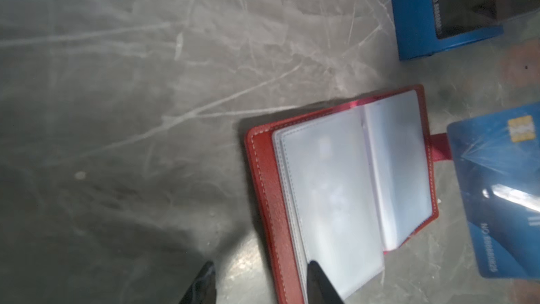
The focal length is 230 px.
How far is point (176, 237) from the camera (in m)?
0.098
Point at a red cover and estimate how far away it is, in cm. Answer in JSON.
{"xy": [259, 142], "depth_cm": 11.1}
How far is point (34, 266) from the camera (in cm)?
7.7
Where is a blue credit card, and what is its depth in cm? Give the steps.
Position in the image: (515, 148)
Opposite edges: (525, 106), (525, 277)
Span in the image = 277 - 106 = 171 px
Actual span ≈ 9.4 cm
Distance from the camera = focal length · actual span / span in the image = 230 · 9.4 / 171 = 12.6 cm
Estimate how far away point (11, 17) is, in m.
0.074
